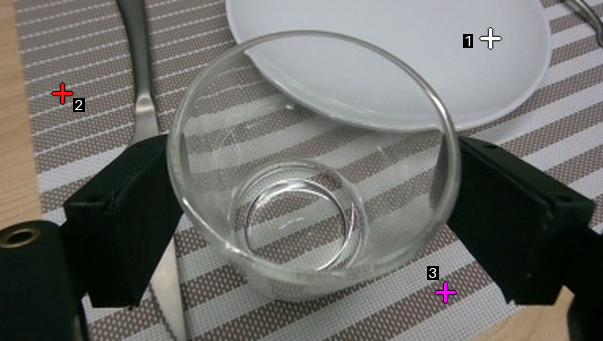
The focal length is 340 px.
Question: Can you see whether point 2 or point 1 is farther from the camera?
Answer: point 1

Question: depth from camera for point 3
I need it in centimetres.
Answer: 15.7

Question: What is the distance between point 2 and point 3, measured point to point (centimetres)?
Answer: 22.6

